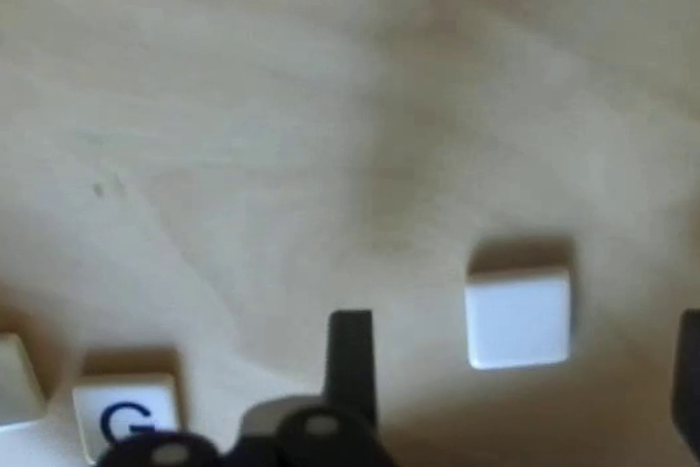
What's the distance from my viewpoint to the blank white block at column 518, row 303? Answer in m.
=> around 0.176 m
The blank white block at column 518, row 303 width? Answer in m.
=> around 0.019 m
